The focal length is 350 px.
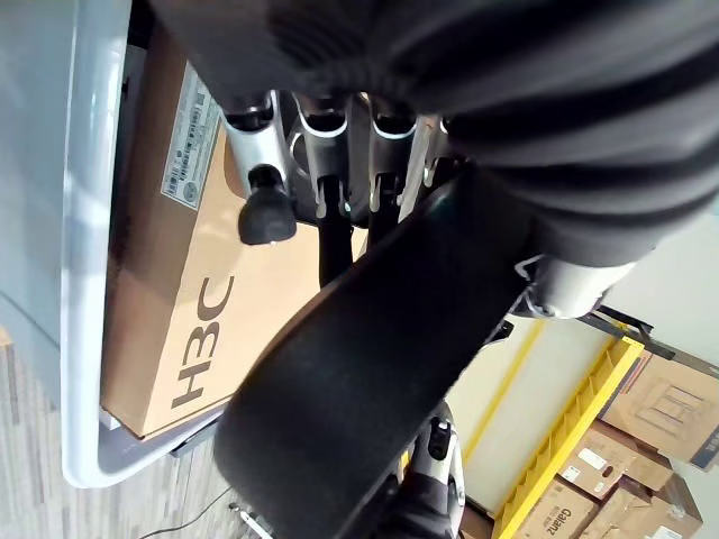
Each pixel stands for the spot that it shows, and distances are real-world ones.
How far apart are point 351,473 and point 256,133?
4.04 inches

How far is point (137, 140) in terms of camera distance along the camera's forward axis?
0.31 meters

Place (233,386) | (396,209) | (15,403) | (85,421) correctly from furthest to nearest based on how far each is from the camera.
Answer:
(15,403) → (233,386) → (85,421) → (396,209)

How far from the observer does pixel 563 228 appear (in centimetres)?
7.2

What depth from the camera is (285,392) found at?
96mm

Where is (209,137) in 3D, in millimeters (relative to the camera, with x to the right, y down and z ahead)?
(-125, -121, 281)

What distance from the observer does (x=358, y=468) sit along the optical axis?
3.60 inches

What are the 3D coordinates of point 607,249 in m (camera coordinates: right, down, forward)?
(0.050, -0.008, 0.072)

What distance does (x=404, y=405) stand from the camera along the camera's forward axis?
0.319ft

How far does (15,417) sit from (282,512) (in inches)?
40.76

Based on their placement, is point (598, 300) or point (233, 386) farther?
point (233, 386)

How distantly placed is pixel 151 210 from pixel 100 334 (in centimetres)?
13.3

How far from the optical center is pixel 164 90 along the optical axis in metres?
0.29

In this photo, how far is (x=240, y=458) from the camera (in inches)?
4.00

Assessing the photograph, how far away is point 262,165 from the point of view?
0.12 meters

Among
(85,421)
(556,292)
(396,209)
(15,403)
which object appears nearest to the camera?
(556,292)

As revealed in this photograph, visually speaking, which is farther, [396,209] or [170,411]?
[170,411]

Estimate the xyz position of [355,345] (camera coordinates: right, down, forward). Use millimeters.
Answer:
(-3, 16, 99)

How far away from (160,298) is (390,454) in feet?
1.01

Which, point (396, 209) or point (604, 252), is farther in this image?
point (396, 209)

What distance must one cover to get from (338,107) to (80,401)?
0.41 meters

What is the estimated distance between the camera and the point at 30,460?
33.23 inches

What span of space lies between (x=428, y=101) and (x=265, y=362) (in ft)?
0.26
